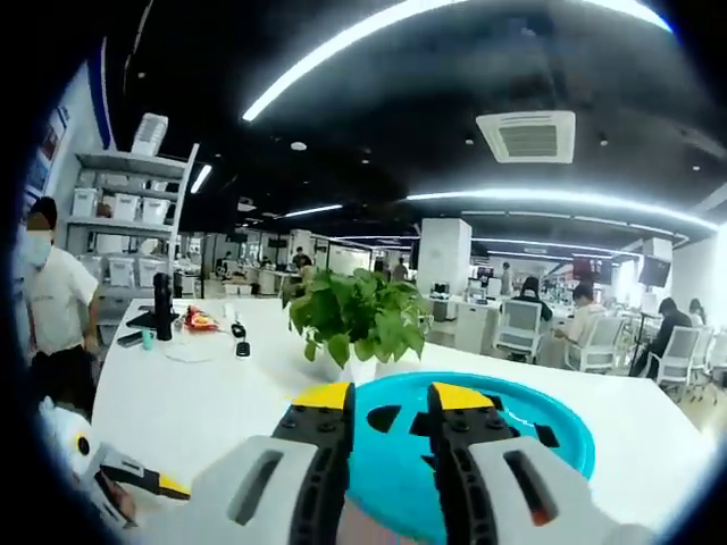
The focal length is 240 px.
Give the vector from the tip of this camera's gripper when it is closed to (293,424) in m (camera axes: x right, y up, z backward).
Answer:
(-0.040, 0.007, 0.064)

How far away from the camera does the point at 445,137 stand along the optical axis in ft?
7.750

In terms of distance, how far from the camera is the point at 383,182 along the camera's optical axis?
3.881 m

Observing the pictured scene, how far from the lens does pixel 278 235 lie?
560.9cm

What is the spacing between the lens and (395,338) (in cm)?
49.1

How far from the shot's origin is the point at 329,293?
1.605ft

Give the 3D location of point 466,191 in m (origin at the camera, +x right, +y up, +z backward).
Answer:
(1.392, 1.436, -3.642)

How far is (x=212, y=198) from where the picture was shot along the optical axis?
1786 millimetres

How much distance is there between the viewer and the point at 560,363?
1815 mm

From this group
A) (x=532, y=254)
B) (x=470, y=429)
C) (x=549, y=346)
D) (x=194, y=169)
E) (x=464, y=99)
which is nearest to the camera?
(x=470, y=429)

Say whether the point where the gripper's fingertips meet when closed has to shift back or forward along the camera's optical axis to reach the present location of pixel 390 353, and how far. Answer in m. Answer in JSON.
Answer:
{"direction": "forward", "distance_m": 0.372}

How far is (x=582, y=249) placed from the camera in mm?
4064

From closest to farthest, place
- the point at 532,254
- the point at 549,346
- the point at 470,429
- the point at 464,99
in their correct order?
the point at 470,429 < the point at 464,99 < the point at 549,346 < the point at 532,254

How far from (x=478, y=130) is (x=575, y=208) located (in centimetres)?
300.1

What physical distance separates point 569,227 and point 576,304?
11.482ft

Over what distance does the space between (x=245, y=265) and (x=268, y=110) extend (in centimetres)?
436.5

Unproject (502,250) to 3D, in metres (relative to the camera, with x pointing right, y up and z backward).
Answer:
(2.794, 0.629, -5.069)

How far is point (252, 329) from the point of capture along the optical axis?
877 millimetres

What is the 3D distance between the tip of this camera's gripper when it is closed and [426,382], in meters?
0.110

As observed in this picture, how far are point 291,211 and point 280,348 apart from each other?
515.6 centimetres

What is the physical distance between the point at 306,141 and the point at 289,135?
0.847 ft

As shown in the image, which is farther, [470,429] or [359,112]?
[359,112]

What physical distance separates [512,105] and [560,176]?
5.111 feet

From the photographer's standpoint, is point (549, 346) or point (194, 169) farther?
point (194, 169)

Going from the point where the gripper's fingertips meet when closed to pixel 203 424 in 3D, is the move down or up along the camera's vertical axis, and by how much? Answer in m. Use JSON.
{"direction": "down", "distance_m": 0.208}

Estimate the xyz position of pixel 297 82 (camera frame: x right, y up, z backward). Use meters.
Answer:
(-0.812, 1.847, -1.587)
